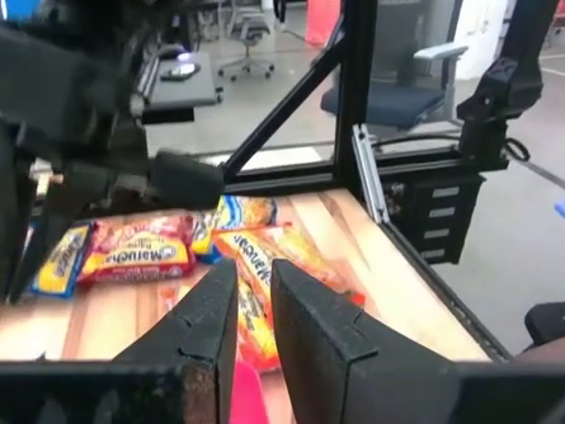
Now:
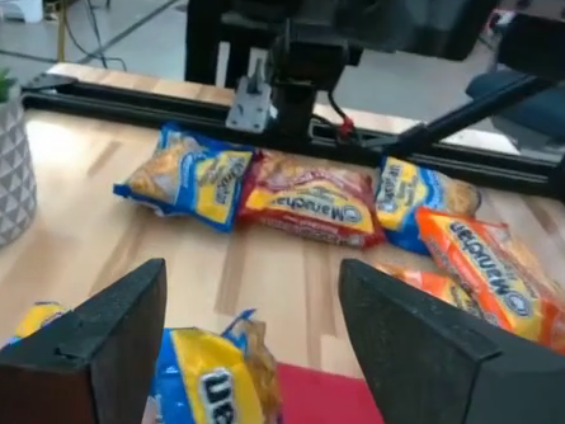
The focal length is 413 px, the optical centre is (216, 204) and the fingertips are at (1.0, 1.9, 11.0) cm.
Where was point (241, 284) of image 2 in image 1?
[82, 338]
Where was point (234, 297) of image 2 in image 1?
[75, 349]
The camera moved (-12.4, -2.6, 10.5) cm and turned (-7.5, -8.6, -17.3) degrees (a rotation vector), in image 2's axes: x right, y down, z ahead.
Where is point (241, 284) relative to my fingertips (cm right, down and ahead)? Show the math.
In image 1: (82, 338)
Lens distortion: small
Corrected for the turn = (82, 338) rotated by (7.5, 8.6, 17.3) degrees = (126, 244)
Disparity in x = 126 - 241 = -115 px
Pixels from centre = 126 - 216 = -90 px
Depth = (focal length · move right - pixels from centre · move ahead) / disparity = (413 · (-12.4) - (-90) · 10.5) / (-115) = (-5121.2 - (-945)) / (-115) = -4176.2 / (-115) = 36.3 cm
Right of the camera = (x - centre x) · depth / focal length = (241 - 216) · 36.3 / 413 = 2.2 cm
Down from the camera = (y - centre y) · depth / focal length = (284 - 204) · 36.3 / 413 = 7.0 cm
From the fingertips = (right, down, depth) - fingertips = (2.2, 7.0, 36.3) - (1.0, 1.9, 11.0) = (1.2, 5.1, 25.3) cm
Would closing now pinch that exact spot? no
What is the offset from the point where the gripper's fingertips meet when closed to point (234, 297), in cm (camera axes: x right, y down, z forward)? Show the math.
In image 1: (75, 349)
Lens distortion: small
Corrected for the turn = (75, 349) rotated by (7.5, 8.6, 17.3) degrees = (118, 251)
Disparity in x = 118 - 234 = -116 px
Pixels from centre = 118 - 216 = -98 px
Depth = (focal length · move right - pixels from centre · move ahead) / disparity = (413 · (-12.4) - (-98) · 10.5) / (-116) = (-5121.2 - (-1029)) / (-116) = -4092.2 / (-116) = 35.3 cm
Right of the camera = (x - centre x) · depth / focal length = (234 - 216) · 35.3 / 413 = 1.5 cm
Down from the camera = (y - centre y) · depth / focal length = (297 - 204) · 35.3 / 413 = 7.9 cm
From the fingertips = (right, down, depth) - fingertips = (1.5, 7.9, 35.3) - (1.0, 1.9, 11.0) = (0.5, 6.0, 24.3) cm
Would closing now pinch that exact spot? no
